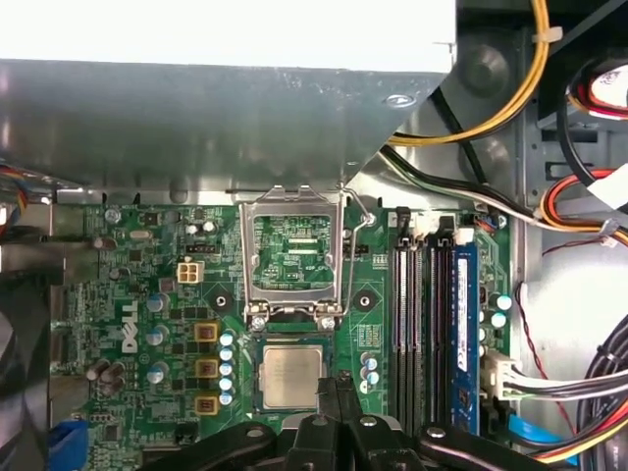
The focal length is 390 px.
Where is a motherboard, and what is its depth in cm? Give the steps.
Position in the image: (178, 360)
Endpoints: (57, 338), (507, 336)
Apparent size = √((507 - 57)² + (338 - 336)²) = 450 px
True size ≈ 23.7 cm
Distance from the camera = focal length × true size / apparent size = 390 × 23.7 / 450 = 20.5 cm
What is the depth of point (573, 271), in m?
0.226
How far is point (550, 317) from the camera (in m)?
0.224
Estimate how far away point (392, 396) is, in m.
0.204
